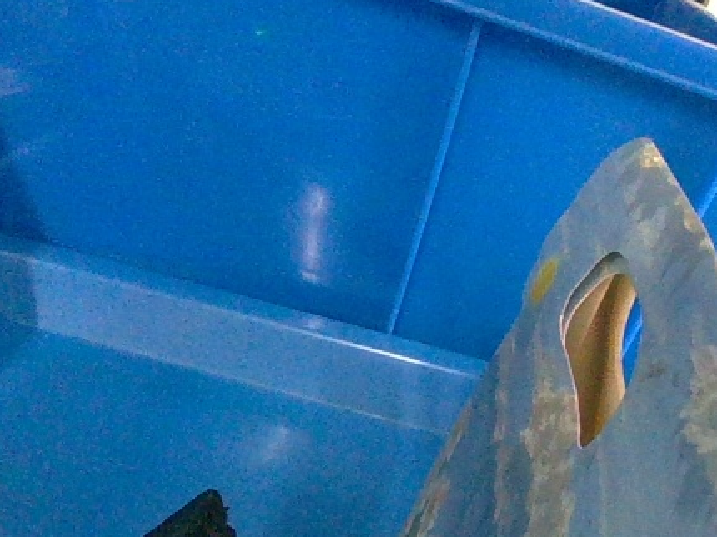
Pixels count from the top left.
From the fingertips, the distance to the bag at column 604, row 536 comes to 22mm.
